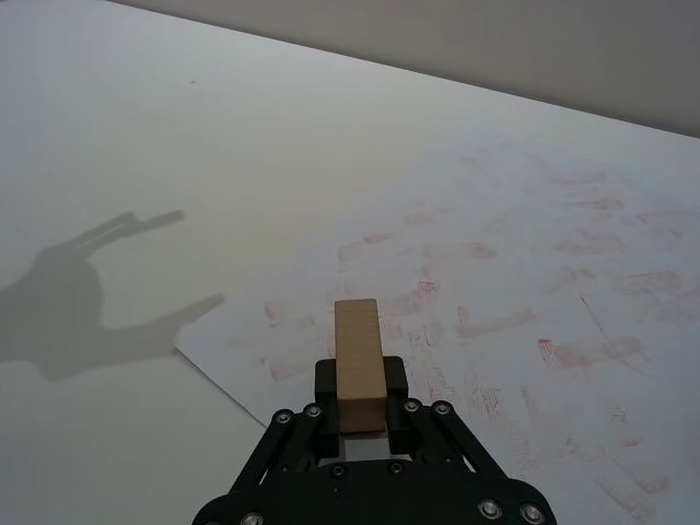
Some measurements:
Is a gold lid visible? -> nope
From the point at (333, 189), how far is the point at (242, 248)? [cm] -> I get 7.7 cm.
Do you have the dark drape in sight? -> nope
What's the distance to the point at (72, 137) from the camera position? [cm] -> Around 35.3 cm.
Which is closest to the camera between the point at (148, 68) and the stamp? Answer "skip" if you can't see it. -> That would be the stamp.
